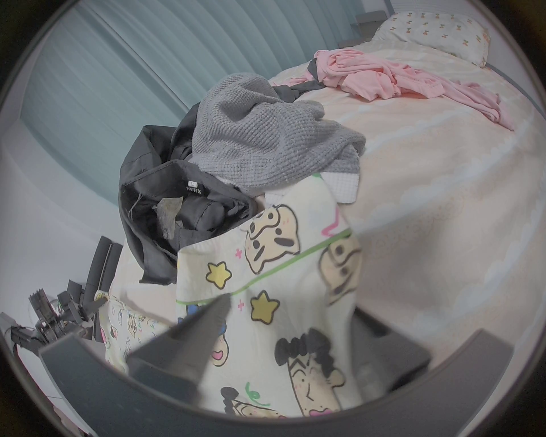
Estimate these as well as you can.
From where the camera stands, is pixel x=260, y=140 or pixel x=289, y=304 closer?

pixel x=289, y=304

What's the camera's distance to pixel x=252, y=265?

4.0 inches

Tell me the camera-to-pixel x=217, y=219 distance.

5.4 inches

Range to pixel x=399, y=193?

3.4 inches

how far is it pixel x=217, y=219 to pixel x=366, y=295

5.3 inches

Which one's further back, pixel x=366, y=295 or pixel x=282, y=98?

pixel x=282, y=98

